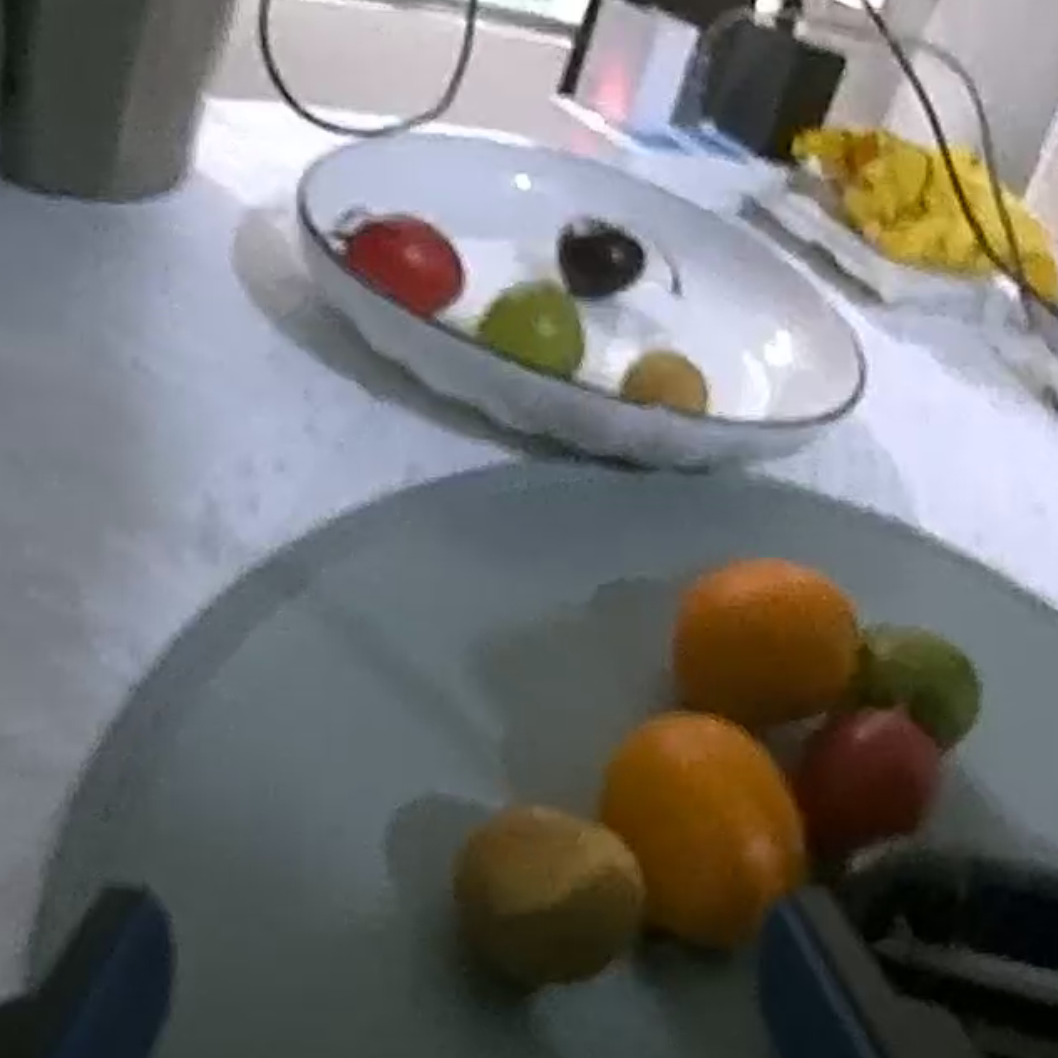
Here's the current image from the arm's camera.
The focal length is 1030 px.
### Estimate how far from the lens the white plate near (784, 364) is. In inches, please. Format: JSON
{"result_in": 12.2}

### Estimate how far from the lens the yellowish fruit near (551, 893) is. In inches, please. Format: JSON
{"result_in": 5.3}

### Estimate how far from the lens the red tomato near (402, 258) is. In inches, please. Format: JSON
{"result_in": 10.1}

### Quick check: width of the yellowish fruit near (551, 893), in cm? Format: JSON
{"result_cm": 2.6}

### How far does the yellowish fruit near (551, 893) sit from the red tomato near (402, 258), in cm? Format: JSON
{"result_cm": 18.3}

